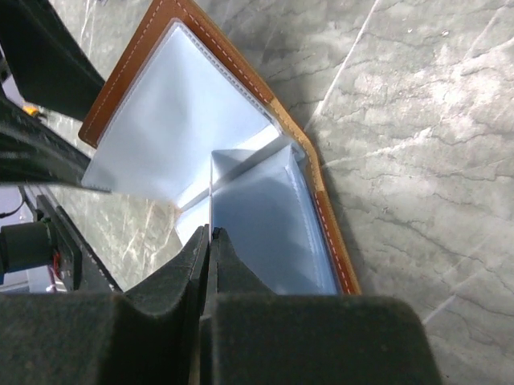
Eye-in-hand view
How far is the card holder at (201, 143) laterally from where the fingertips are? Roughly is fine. left by 6 mm
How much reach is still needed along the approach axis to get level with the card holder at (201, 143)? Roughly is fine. 39 mm
